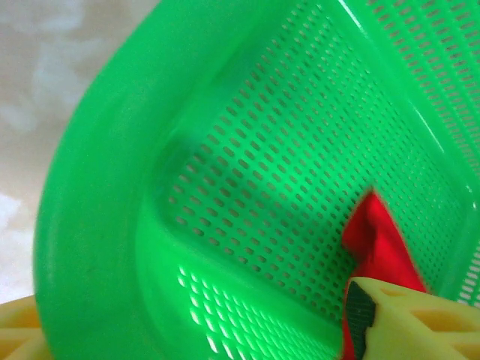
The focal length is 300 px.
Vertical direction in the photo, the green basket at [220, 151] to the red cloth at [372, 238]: down.
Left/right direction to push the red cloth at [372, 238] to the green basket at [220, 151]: left.
